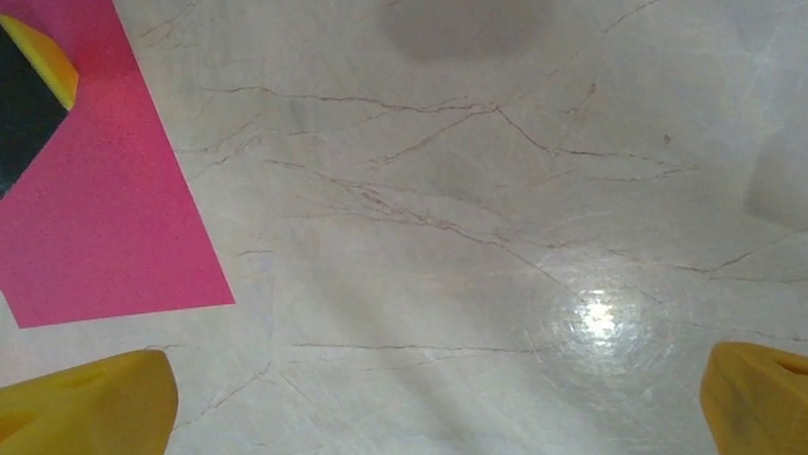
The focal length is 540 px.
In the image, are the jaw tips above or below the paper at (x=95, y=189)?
below
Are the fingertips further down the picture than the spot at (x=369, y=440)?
no
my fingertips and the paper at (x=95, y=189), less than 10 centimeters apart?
no
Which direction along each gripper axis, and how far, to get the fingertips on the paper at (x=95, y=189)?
left by 14.6 centimeters, down by 3.4 centimeters and forward by 13.4 centimeters
